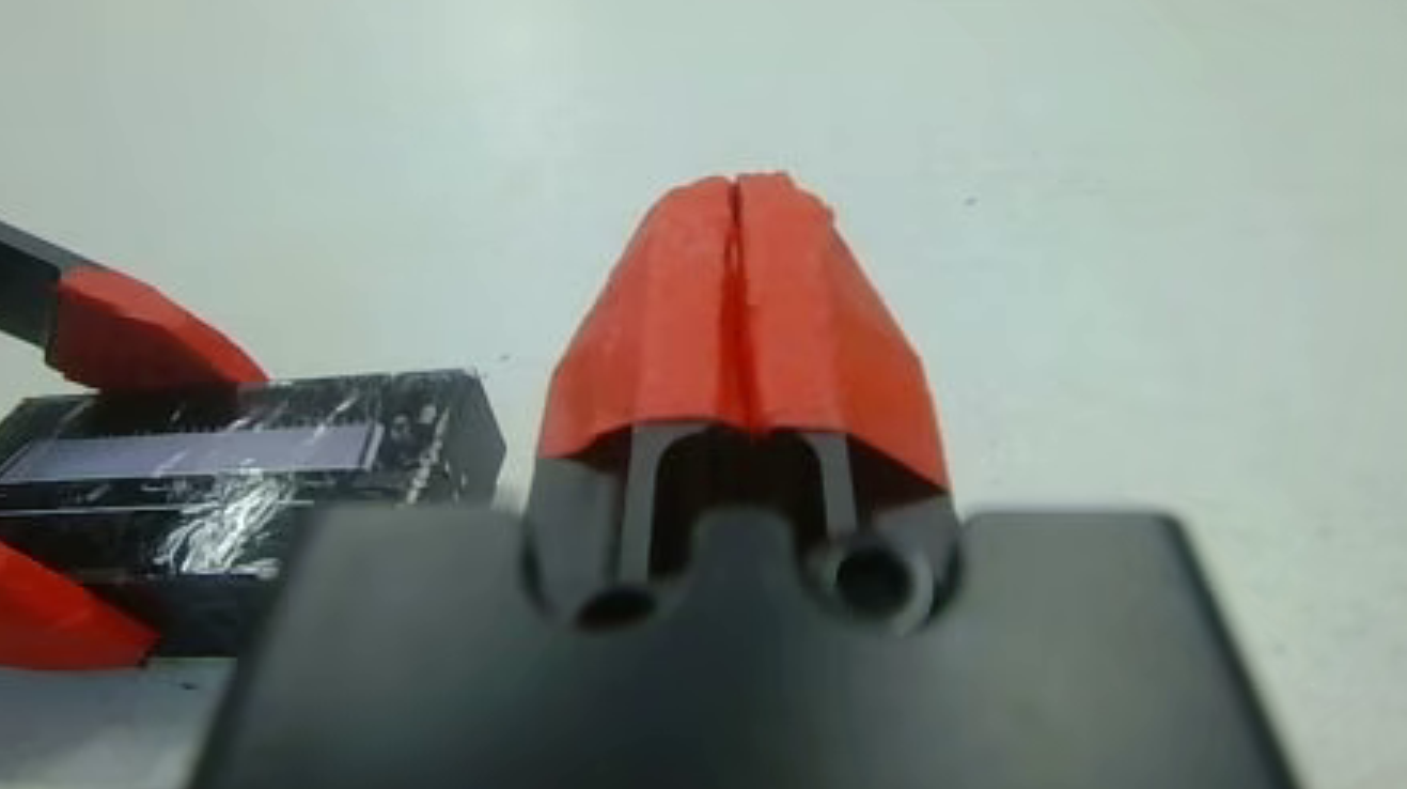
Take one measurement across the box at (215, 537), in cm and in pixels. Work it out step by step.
True span: about 5.4 cm
Edge pixels: (205, 393), (223, 652)
Span in the image = sqrt((223 - 205)^2 + (652 - 393)^2) = 260 px
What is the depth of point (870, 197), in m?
0.308
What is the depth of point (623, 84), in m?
0.399
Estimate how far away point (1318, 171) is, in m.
0.302
